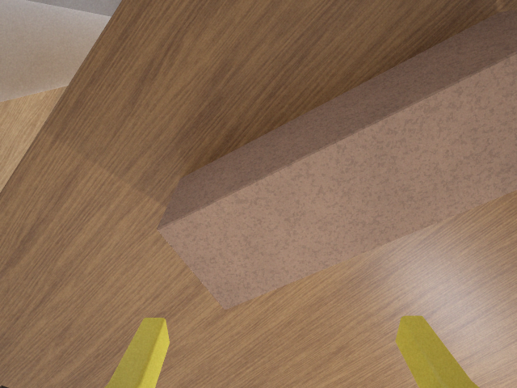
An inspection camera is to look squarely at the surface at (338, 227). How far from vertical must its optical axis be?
0 degrees

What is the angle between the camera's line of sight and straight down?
28 degrees

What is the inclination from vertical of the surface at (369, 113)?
0 degrees

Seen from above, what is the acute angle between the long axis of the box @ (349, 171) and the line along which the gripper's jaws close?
27 degrees

